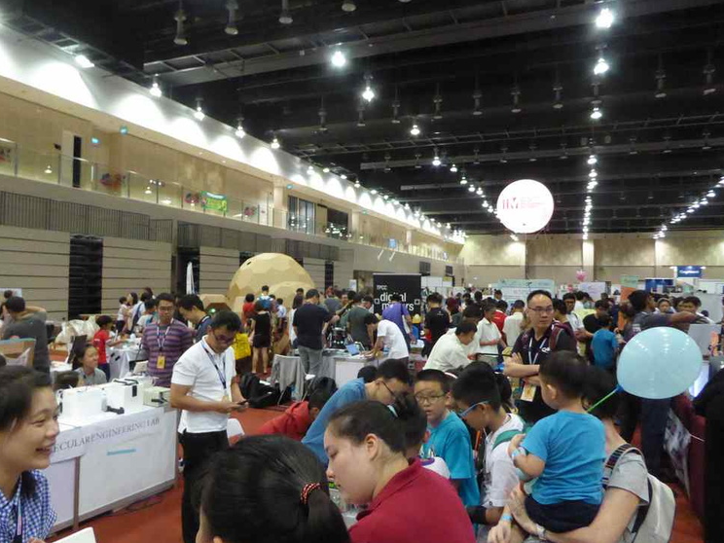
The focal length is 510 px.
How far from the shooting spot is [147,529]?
3.78m

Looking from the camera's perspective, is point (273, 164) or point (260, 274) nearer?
point (260, 274)

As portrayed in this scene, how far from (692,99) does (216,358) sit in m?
12.6

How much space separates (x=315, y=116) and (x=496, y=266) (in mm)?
29429

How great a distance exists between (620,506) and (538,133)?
14374 mm

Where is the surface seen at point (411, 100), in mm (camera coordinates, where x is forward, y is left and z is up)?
(12266, -1176, 4087)

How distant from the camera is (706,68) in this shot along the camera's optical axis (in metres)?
9.34

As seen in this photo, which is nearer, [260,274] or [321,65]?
[321,65]

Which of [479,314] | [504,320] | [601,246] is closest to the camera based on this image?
[479,314]

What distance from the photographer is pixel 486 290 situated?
27.9m

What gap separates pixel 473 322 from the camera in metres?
5.47

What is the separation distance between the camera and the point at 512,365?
330cm

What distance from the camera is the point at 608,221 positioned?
3321cm

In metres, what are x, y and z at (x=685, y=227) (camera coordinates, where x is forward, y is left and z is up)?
(34.56, -21.80, 2.98)

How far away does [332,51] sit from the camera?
31.7ft

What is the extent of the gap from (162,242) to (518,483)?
14.6 m

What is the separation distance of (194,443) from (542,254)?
39.2 m

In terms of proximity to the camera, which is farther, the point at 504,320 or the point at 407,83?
the point at 407,83

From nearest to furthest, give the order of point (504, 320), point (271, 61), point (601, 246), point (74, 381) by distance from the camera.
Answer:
point (74, 381) → point (504, 320) → point (271, 61) → point (601, 246)

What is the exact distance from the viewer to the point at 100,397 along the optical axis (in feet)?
13.3

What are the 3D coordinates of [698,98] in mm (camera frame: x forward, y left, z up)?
(11519, -7534, 3870)

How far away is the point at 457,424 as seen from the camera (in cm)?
239

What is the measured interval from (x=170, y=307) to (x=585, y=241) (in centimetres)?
3790
